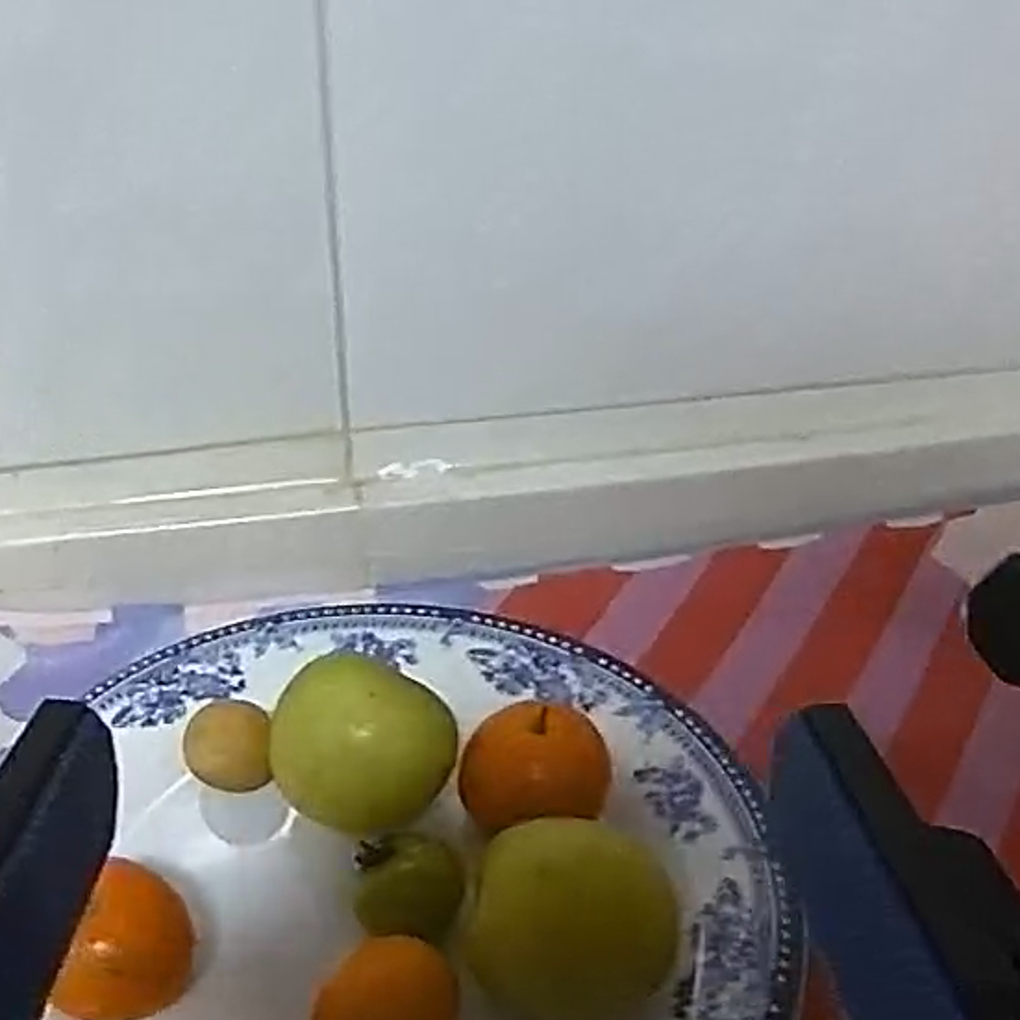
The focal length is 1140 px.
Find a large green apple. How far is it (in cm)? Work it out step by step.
Pixel: (358, 733)
Opposite edges: (278, 698), (436, 793)
Apparent size = √((436 − 278)² + (793 − 698)²) = 184 px
Physical size ≈ 4.7 cm
Distance = focal length × physical size / apparent size = 1140 × 4.7 / 184 = 29.1 cm
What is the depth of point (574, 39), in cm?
30.4
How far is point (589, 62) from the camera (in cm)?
30.8
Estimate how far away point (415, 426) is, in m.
0.364
